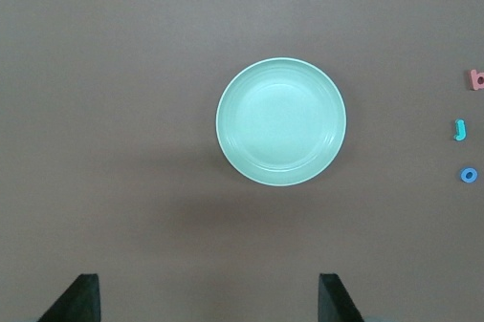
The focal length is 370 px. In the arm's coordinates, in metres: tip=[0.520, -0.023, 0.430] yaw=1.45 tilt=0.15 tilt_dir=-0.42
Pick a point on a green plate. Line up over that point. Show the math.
Green plate: at (280, 118)
Going straight down, the gripper lands at: (238, 119)
Error right in the picture ~ 0.066 m
Error up in the picture ~ 0.001 m
Picture right, in the arm's axes = (cos(yaw), sin(yaw)) = (cos(1.45), sin(1.45)) = (0.121, 0.993)
Picture up, in the arm's axes = (-sin(yaw), cos(yaw)) = (-0.993, 0.121)
Move = error right * picture right + error up * picture up = 0.066 * (0.121, 0.993) + 0.001 * (-0.993, 0.121) = (0.007, 0.066) m
Goal = tip + move = (0.520, -0.023) + (0.007, 0.066) = (0.527, 0.043) m
Length of the move = sqrt(0.007**2 + 0.066**2) = 0.066 m
Already lined up (within 0.02 m)? 0.066 >= 0.02, so no
